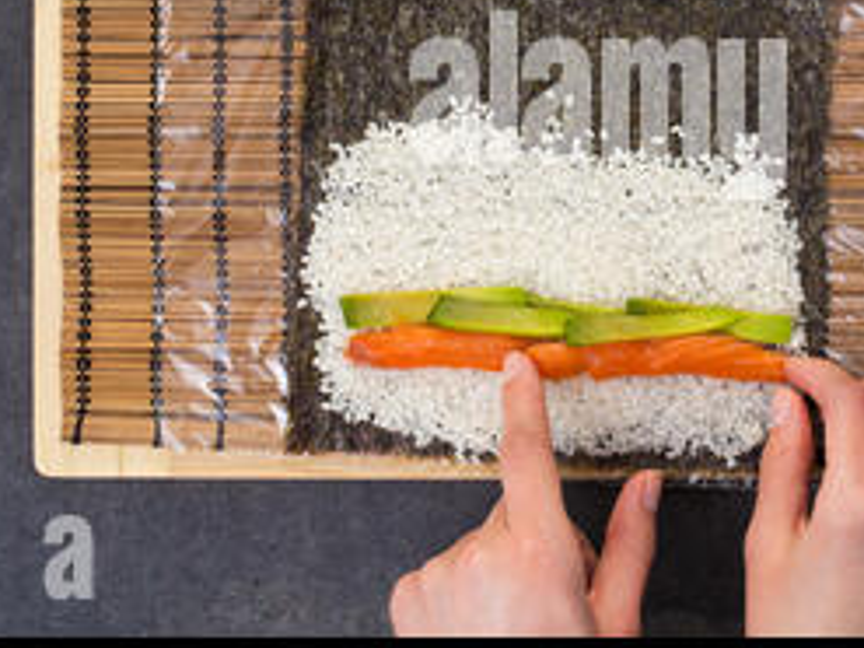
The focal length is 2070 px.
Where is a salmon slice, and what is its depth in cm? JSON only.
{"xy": [568, 359], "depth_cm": 72.1}
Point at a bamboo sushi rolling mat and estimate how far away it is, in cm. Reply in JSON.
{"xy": [232, 78], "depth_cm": 74.2}
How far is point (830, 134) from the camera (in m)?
0.743
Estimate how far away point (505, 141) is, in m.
0.738
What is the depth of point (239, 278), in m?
0.743
